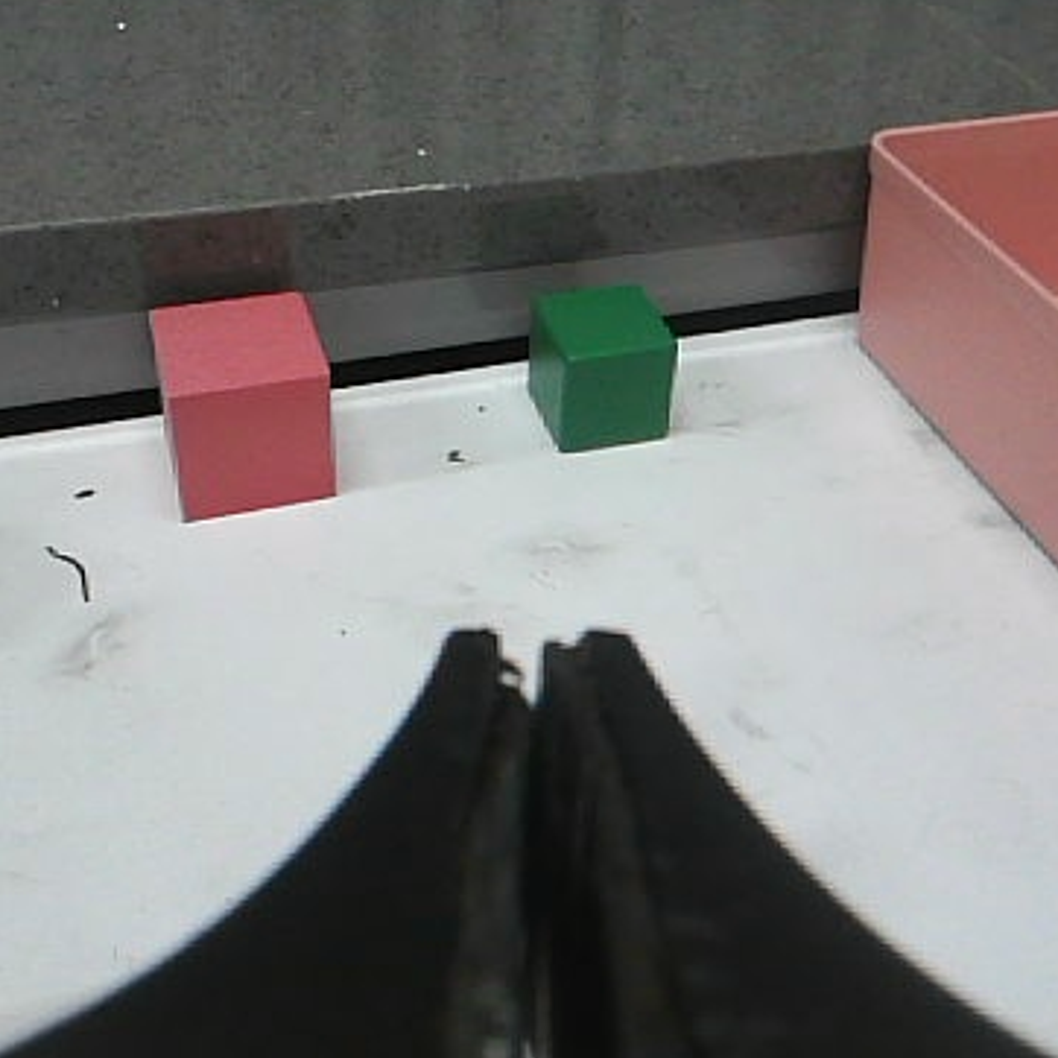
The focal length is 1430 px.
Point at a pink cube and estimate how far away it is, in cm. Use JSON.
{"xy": [244, 369], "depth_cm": 53.2}
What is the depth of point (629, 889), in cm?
8.1
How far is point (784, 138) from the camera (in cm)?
63.9
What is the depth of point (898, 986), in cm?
7.0
